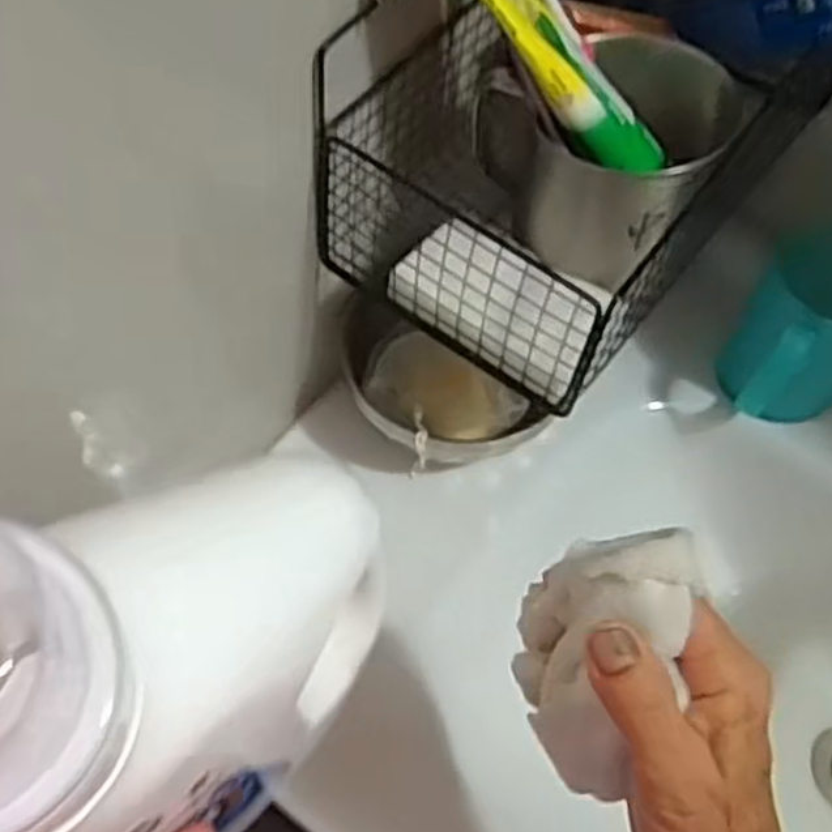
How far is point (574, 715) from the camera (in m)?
0.302
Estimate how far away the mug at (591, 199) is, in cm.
44.9
